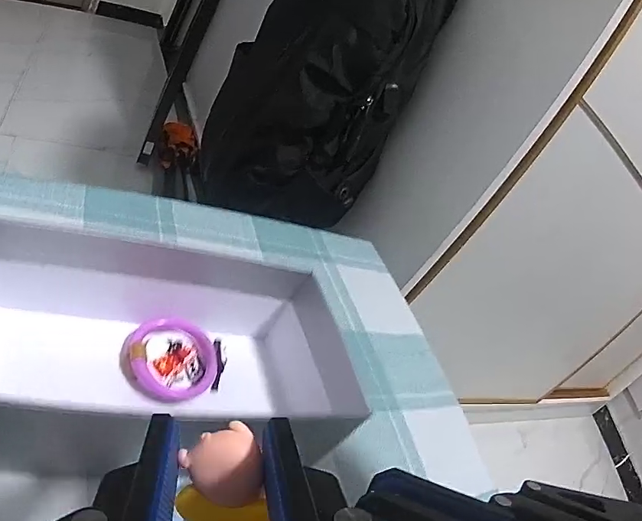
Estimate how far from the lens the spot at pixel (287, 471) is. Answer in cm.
It's 9.0cm away.
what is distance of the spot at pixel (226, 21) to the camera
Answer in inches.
47.4in from the camera.
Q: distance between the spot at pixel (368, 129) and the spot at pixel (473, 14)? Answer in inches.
Straight line: 8.1in.
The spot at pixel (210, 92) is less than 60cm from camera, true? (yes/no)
No
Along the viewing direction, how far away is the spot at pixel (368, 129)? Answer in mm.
Roughly 543mm from the viewpoint.
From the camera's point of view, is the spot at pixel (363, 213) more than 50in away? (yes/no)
No
